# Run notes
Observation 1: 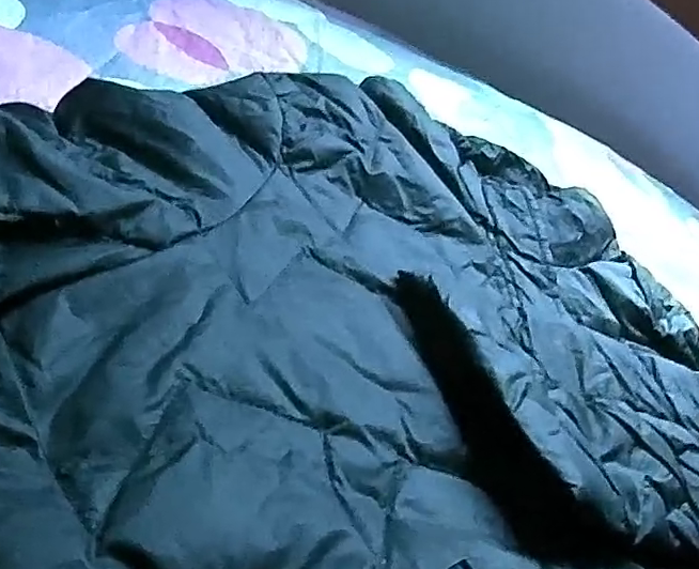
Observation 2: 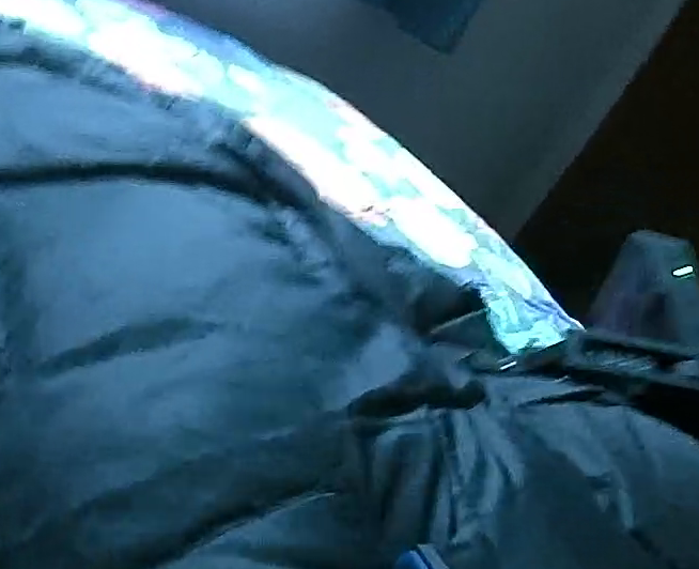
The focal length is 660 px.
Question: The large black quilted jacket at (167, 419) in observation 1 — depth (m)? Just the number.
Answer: 0.163

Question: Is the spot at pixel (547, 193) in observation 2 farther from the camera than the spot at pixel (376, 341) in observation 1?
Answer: Yes

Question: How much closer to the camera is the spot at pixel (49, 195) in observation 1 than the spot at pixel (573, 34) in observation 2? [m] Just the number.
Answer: 1.609

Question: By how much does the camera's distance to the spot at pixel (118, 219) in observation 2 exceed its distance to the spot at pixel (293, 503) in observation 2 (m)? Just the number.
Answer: 0.044

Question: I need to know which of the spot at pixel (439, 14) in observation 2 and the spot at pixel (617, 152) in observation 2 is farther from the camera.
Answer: spot at pixel (617, 152) in observation 2

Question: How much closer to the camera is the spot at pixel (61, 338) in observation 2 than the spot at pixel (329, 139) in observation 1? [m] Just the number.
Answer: 0.211

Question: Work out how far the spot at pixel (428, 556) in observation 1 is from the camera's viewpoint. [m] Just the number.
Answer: 0.171

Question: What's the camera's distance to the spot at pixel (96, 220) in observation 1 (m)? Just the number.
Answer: 0.197

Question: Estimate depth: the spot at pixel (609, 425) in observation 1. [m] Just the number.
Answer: 0.279

